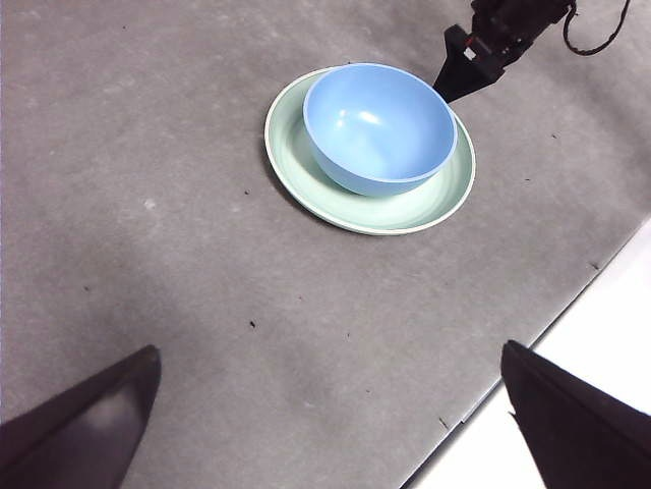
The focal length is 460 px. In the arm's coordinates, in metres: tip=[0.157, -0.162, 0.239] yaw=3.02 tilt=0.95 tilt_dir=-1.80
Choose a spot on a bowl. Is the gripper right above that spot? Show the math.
Bowl: at (378, 123)
Spot straight below the gripper: (289, 474)
Error right in the image: about 0.073 m
Error up in the image: about 0.310 m
Image right, in the arm's axes = (cos(yaw), sin(yaw)) = (cos(3.02), sin(3.02)) = (-0.993, 0.121)
Image up, in the arm's axes = (-sin(yaw), cos(yaw)) = (-0.121, -0.993)
Move = error right * image right + error up * image up = 0.073 * (-0.993, 0.121) + 0.310 * (-0.121, -0.993) = (-0.110, -0.299) m
New position = tip + move = (0.157, -0.162) + (-0.110, -0.299) = (0.047, -0.461) m
Distance to move = sqrt((-0.110)^2 + (-0.299)^2) = 0.319 m
Lined up (within 0.02 m)? 0.319 >= 0.02, so no
